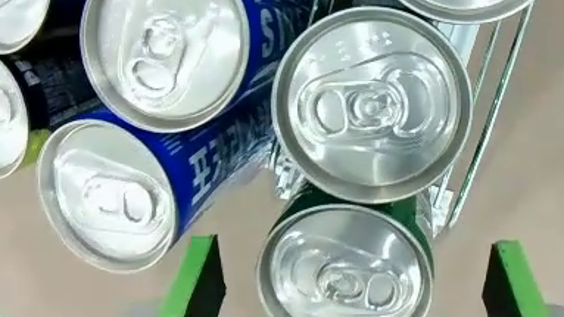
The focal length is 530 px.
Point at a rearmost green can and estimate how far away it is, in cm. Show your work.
Position in the image: (345, 276)
Endpoints: (258, 279), (430, 279)
Size in the image = 430 − 258 = 172 px
True size ≈ 5.2 cm
Depth = focal length × true size / size in the image = 530 × 5.2 / 172 = 16.0 cm
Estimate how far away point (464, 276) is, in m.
0.30
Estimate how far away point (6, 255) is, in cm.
34.5
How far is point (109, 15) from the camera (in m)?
0.14
